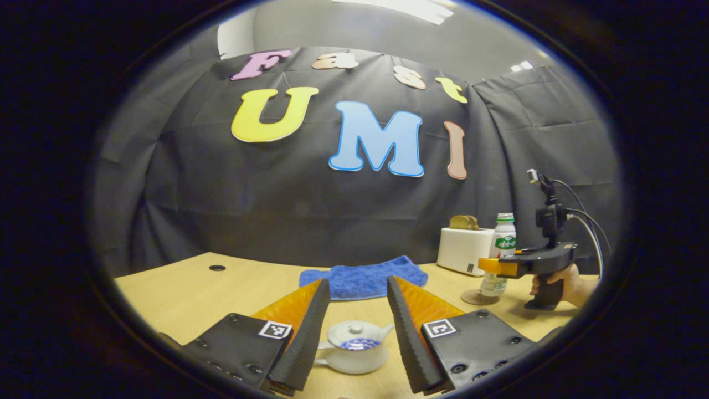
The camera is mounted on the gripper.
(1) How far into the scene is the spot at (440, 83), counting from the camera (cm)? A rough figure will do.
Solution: 75 centimetres
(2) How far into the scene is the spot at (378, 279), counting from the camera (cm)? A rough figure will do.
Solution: 43 centimetres
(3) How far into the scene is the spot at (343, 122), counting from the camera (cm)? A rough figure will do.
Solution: 60 centimetres
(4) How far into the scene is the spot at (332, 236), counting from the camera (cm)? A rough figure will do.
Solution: 59 centimetres
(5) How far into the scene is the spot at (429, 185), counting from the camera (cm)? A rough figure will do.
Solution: 67 centimetres
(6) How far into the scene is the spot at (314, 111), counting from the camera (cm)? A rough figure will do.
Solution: 58 centimetres
